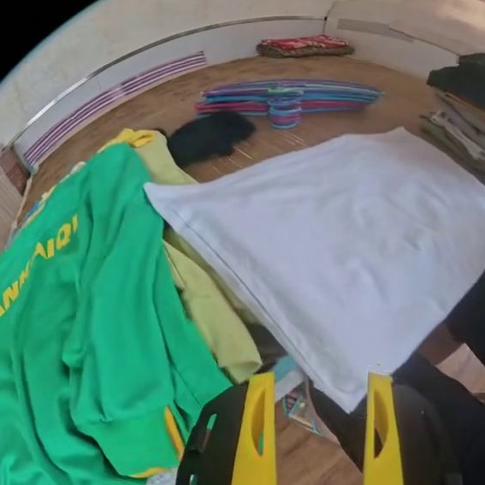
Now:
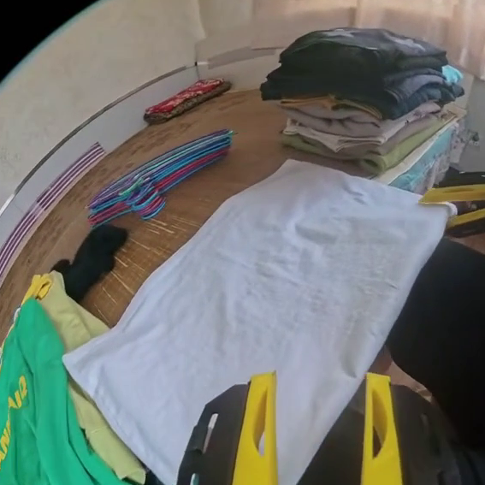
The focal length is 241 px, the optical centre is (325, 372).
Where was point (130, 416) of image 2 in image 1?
[268, 295]
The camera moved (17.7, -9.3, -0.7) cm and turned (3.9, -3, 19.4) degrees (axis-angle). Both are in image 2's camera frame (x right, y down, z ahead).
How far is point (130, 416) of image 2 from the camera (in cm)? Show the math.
Match in image 1: (268, 295)
Lens distortion: too large to triangulate
Estimated depth ≈ 23.6 cm
